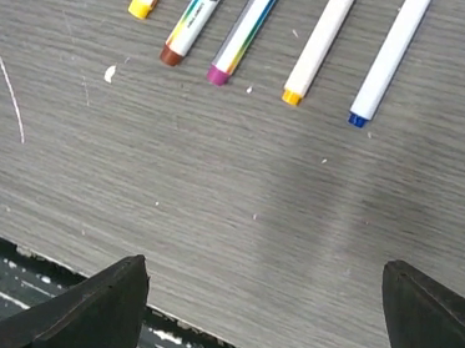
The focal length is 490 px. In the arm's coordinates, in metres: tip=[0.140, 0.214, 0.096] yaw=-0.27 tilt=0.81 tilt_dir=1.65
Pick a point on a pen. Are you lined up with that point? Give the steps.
Pen: pixel (372, 92)
Where the gripper would land, going straight down: (329, 226)
Error right in the image ≈ 0.021 m
Error up in the image ≈ 0.060 m
Image right, in the arm's axes = (cos(yaw), sin(yaw)) = (cos(-0.27), sin(-0.27)) = (0.964, -0.267)
Image up, in the arm's axes = (-sin(yaw), cos(yaw)) = (0.267, 0.964)
Move = error right * image right + error up * image up = 0.021 * (0.964, -0.267) + 0.060 * (0.267, 0.964) = (0.036, 0.052) m
Target = tip + move = (0.140, 0.214) + (0.036, 0.052) = (0.176, 0.266) m
Length of the move = sqrt(0.036^2 + 0.052^2) = 0.063 m
Lined up (within 0.02 m)? 0.063 >= 0.02, so no
